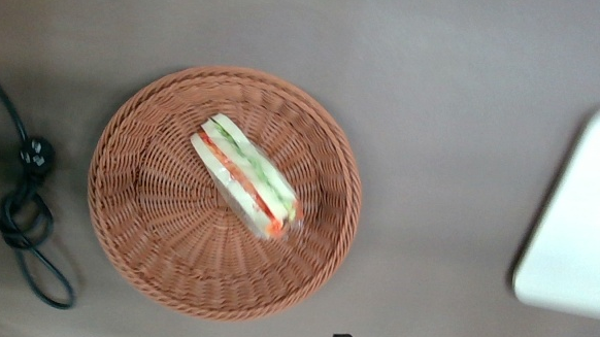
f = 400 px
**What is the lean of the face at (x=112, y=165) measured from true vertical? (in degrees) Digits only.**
31

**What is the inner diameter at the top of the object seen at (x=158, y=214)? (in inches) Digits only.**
10.8

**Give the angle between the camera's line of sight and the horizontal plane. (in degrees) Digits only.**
74

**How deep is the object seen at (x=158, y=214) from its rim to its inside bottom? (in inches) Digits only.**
1.7

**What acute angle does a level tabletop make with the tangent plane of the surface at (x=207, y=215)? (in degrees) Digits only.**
3

